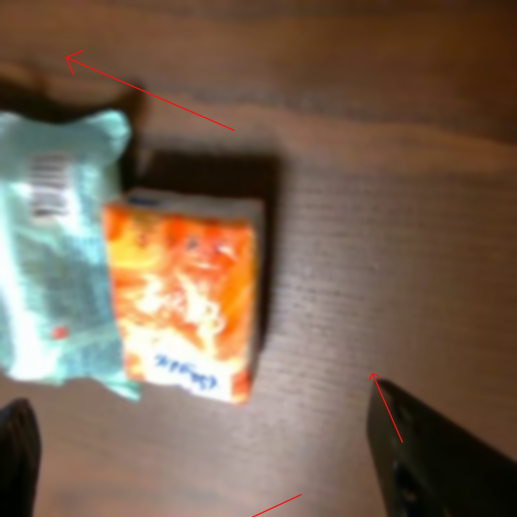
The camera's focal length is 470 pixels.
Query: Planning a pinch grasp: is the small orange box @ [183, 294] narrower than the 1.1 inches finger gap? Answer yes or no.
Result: no
